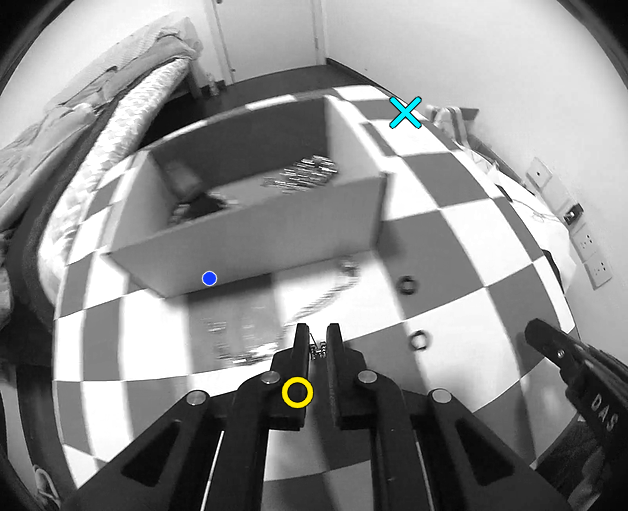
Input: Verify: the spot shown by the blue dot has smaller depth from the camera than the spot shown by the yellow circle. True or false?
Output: False
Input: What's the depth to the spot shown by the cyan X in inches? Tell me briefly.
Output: 11.2 inches or so.
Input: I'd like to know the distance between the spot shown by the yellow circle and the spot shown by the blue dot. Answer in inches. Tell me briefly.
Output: About 4.6 inches apart.
